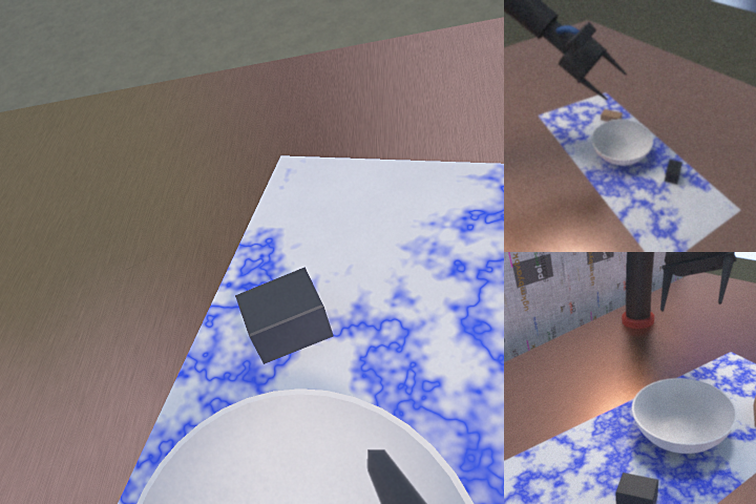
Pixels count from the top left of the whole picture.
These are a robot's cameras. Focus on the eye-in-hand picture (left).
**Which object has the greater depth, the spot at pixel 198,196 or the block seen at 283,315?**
Looking at the spot at pixel 198,196 and the block seen at 283,315, the one further back is the spot at pixel 198,196.

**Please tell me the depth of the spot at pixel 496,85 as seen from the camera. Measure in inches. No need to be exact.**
The z-distance from the camera to the spot at pixel 496,85 is 20 inches.

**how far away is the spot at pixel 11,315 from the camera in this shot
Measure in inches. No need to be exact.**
Along the camera's viewing axis, the spot at pixel 11,315 is 19 inches out.

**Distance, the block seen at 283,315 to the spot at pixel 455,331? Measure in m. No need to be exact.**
The segment joining the block seen at 283,315 and the spot at pixel 455,331 has a length of 0.11 meters.

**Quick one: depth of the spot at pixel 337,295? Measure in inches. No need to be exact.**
Along the camera's viewing axis, the spot at pixel 337,295 is 16 inches out.

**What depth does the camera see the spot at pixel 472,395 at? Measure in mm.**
From the viewpoint of this photo, the spot at pixel 472,395 is 338 millimeters away.

